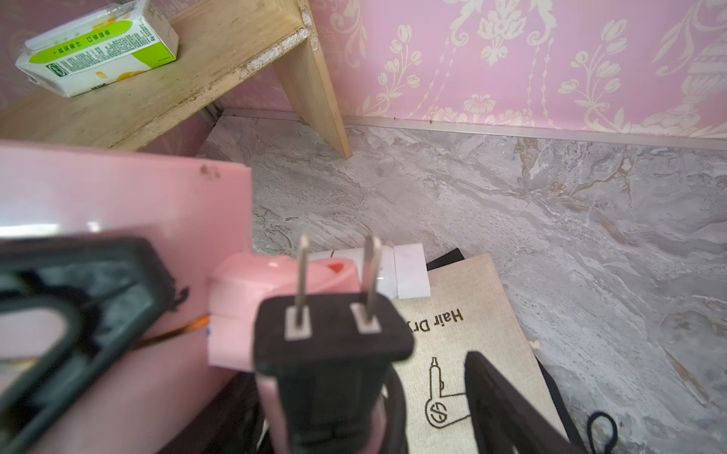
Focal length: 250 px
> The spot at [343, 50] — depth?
43.0 cm
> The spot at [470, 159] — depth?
43.1 cm
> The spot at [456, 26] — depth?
35.9 cm
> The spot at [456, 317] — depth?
31.4 cm
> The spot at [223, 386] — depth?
7.4 cm
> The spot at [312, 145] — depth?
50.4 cm
